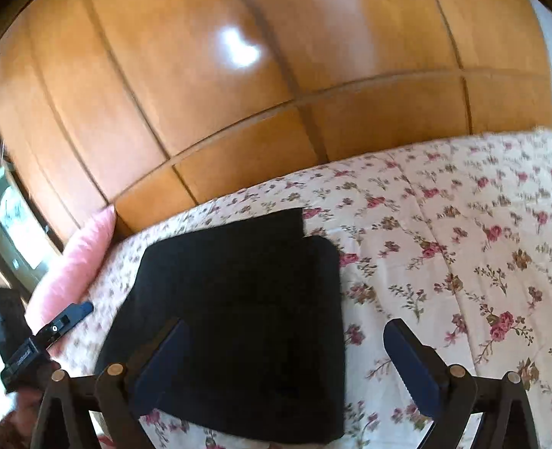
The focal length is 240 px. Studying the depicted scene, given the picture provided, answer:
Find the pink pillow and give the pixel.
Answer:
(77, 262)

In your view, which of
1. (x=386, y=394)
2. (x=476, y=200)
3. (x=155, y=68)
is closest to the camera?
(x=386, y=394)

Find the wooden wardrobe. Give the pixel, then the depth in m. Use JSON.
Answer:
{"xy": [249, 98], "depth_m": 0.482}

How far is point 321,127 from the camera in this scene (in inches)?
19.51

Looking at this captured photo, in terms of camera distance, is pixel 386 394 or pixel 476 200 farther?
pixel 476 200

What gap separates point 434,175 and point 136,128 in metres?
0.73

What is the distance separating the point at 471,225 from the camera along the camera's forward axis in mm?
210

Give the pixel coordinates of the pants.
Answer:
(241, 320)

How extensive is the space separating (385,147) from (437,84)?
8.23 inches

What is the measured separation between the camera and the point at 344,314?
7.79 inches

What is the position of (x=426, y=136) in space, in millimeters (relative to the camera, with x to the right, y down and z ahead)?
(346, -214, 441)

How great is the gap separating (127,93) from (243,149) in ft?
1.28

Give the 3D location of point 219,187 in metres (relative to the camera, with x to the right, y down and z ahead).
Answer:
(-0.159, -0.105, 0.644)

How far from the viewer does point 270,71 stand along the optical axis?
0.44 metres

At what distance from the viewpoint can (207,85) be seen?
471mm

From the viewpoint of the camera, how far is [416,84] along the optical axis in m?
0.38

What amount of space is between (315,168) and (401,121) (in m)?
0.23

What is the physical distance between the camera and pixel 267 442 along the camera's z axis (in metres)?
0.13

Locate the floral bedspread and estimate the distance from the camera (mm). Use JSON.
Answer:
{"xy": [459, 251], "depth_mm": 192}

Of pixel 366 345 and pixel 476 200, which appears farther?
pixel 476 200

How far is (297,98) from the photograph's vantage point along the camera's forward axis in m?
0.47
